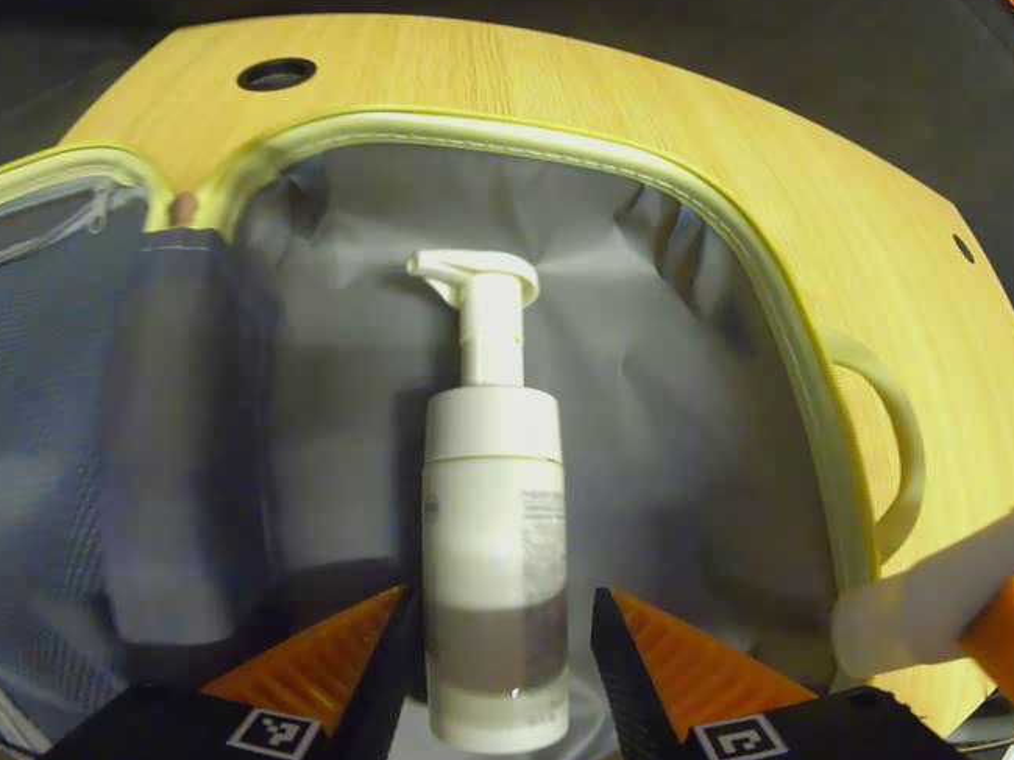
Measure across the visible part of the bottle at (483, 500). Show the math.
Physical size ~ 4.0 cm
Opposite edges: (423, 503), (563, 497)
Size in the image = sqrt((563 - 423)**2 + (503 - 497)**2) = 140 px
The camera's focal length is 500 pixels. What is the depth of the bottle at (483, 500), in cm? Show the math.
Depth = focal length * physical size / size in the image = 500 * 4.0 / 140 = 14.3 cm
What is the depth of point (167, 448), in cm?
10.3
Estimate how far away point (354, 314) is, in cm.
18.7
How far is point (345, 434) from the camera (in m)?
0.170
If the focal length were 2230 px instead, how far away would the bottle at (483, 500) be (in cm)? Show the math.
Depth = focal length * physical size / size in the image = 2230 * 4.0 / 140 = 63.7 cm
